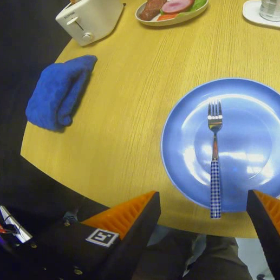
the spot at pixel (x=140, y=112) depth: 0.305 m
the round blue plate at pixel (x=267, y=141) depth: 0.194 m
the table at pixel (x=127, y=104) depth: 0.322 m
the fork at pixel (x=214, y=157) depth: 0.220 m
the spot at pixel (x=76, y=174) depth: 0.337 m
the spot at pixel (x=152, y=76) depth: 0.316 m
